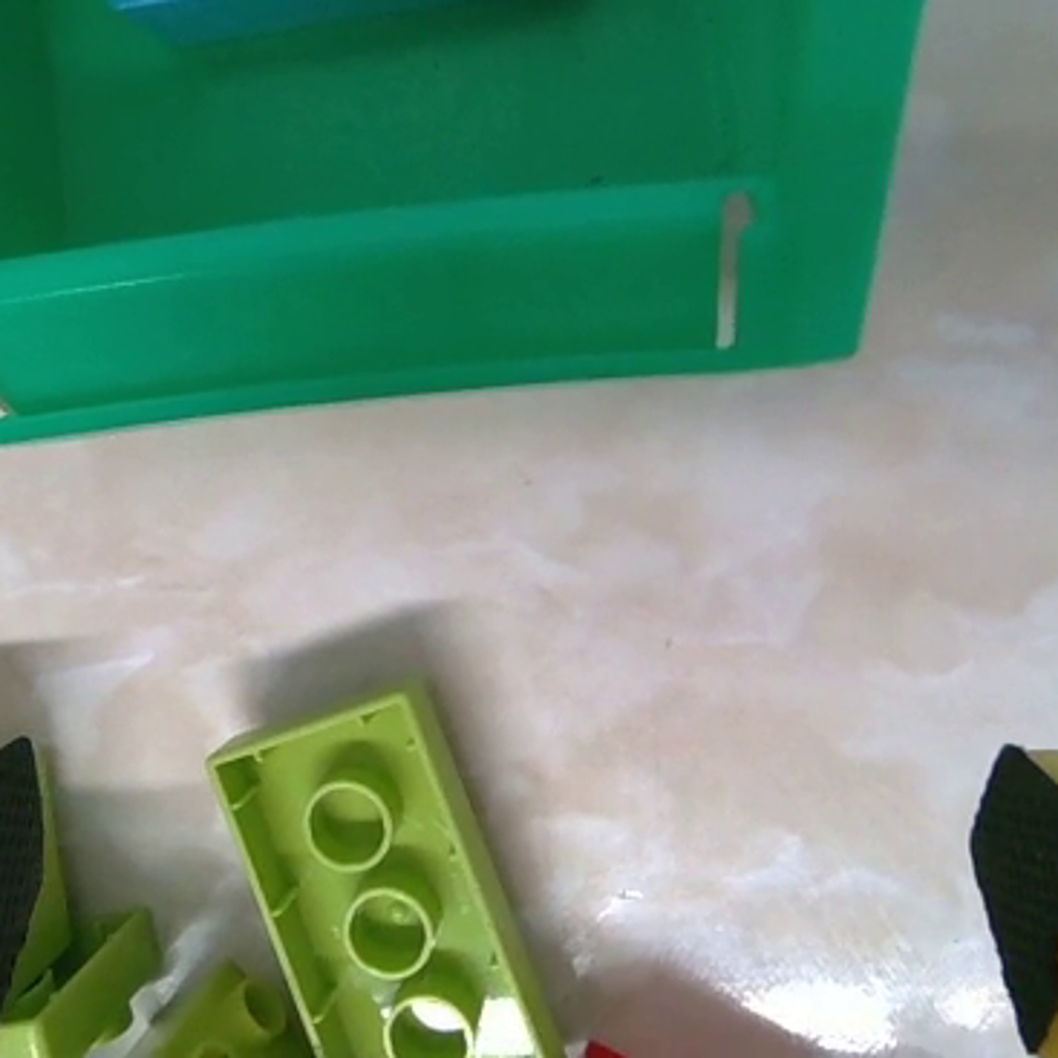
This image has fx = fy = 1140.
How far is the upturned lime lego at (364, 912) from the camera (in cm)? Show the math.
Physical size ≈ 3.3 cm
Edge pixels: (275, 946), (493, 864)
Size in the image = √((493 − 275)² + (946 − 864)²) = 233 px
Depth = focal length × physical size ÷ size in the image = 1140 × 3.3 ÷ 233 = 16.1 cm
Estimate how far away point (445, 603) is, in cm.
16.9
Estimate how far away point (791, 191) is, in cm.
11.0
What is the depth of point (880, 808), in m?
0.160
